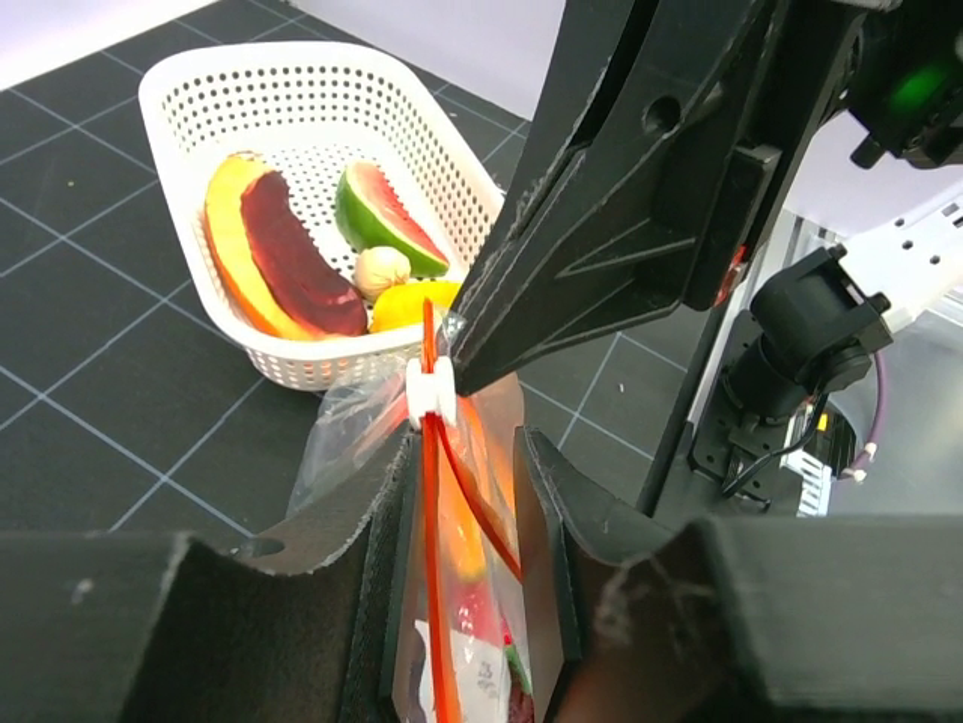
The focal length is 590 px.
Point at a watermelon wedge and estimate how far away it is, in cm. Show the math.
Pixel: (372, 219)
Opposite edges: (355, 249), (405, 213)
Span in pixels = √((405 − 355)² + (249 − 213)²) = 62 px
Physical span ≈ 5.6 cm
Distance from the camera = focal length × physical span ÷ span in pixels = 590 × 5.6 ÷ 62 = 53.3 cm
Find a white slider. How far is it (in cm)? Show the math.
Pixel: (429, 392)
Opposite edges: (406, 395), (455, 389)
Span in pixels = √((455 − 406)² + (395 − 389)²) = 49 px
Physical span ≈ 1.2 cm
Distance from the camera = focal length × physical span ÷ span in pixels = 590 × 1.2 ÷ 49 = 14.4 cm
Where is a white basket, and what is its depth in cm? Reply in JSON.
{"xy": [316, 106], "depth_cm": 59.0}
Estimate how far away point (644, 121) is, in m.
0.14
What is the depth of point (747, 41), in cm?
13.0
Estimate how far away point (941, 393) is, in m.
0.58
